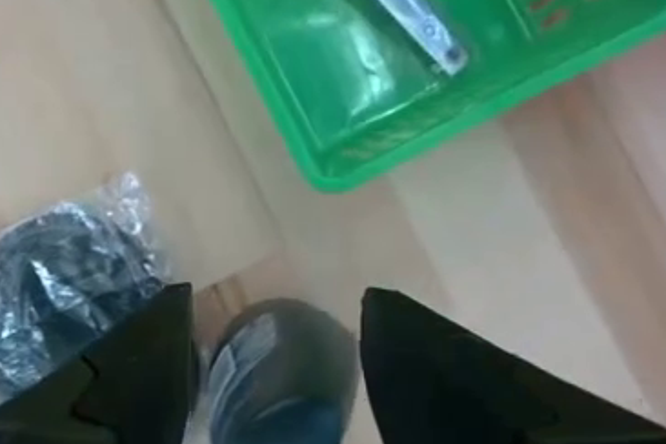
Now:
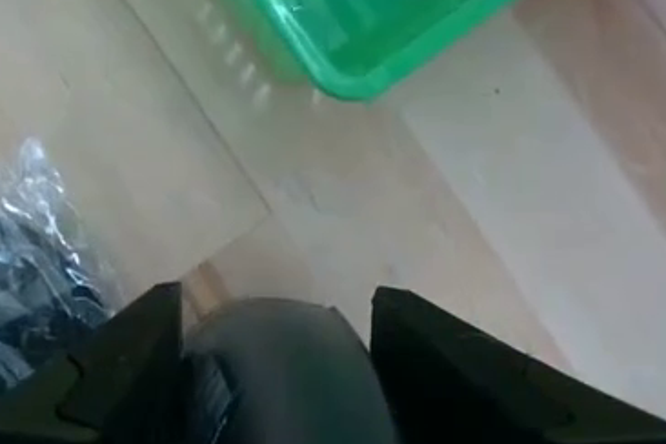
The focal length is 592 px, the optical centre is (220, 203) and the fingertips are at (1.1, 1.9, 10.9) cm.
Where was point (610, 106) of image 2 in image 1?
[565, 200]
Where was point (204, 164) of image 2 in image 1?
[244, 205]
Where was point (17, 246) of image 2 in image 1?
[113, 243]
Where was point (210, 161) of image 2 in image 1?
[248, 203]
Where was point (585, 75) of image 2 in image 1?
[548, 174]
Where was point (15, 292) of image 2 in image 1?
[109, 274]
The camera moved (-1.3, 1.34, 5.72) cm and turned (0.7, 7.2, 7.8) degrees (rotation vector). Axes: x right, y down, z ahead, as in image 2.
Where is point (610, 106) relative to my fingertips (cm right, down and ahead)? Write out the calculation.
Match in image 1: (565, 200)
Lens distortion: small
Without the rotation = (565, 200) rotated by (-0.7, -7.2, -7.8) degrees = (469, 168)
Disparity in x = 469 - 610 = -141 px
Pixels from centre = 469 - 220 = 249 px
Depth = (focal length * move right - pixels from centre * move ahead) / disparity = (592 * (-1.3) - 249 * 5.72) / (-141) = (-769.6 - 1424.28) / (-141) = -2193.88 / (-141) = 15.6 cm
Right of the camera = (x - centre x) * depth / focal length = (610 - 220) * 15.6 / 592 = 10.3 cm
Down from the camera = (y - centre y) * depth / focal length = (106 - 203) * 15.6 / 592 = -2.6 cm
Offset = (right, down, depth) - fingertips = (10.3, -2.6, 15.6) - (1.1, 1.9, 10.9) = (9.2, -4.5, 4.7) cm
Is that point where the fingertips would close? no
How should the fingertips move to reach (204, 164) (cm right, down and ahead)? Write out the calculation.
Match in image 1: (244, 205)
Lens distortion: small
Without the rotation = (244, 205) rotated by (-0.7, -7.2, -7.8) degrees = (170, 214)
Disparity in y = 214 - 164 = 50 px
Pixels from centre = 214 - 203 = 11 px
Depth = (focal length * move down - pixels from centre * move ahead) / disparity = (592 * 1.34 - 11 * 5.72) / 50 = (793.28 - 62.92) / 50 = 730.36 / 50 = 14.6 cm
Right of the camera = (x - centre x) * depth / focal length = (204 - 220) * 14.6 / 592 = -0.4 cm
Down from the camera = (y - centre y) * depth / focal length = (164 - 203) * 14.6 / 592 = -1.0 cm
Offset = (right, down, depth) - fingertips = (-0.4, -1.0, 14.6) - (1.1, 1.9, 10.9) = (-1.5, -2.9, 3.7) cm
Is that point where the fingertips would close? no
